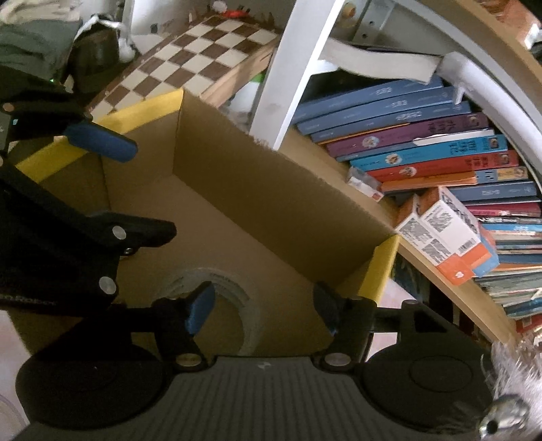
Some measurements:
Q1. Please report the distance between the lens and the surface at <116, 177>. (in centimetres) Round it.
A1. About 21 centimetres.

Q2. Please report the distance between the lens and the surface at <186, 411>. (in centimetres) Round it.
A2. About 4 centimetres.

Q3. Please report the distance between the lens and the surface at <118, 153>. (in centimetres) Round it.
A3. About 15 centimetres.

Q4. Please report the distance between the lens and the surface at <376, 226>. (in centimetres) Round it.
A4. About 18 centimetres.

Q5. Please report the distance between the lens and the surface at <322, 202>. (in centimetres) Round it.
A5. About 20 centimetres.

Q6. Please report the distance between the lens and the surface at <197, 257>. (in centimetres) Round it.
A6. About 25 centimetres.

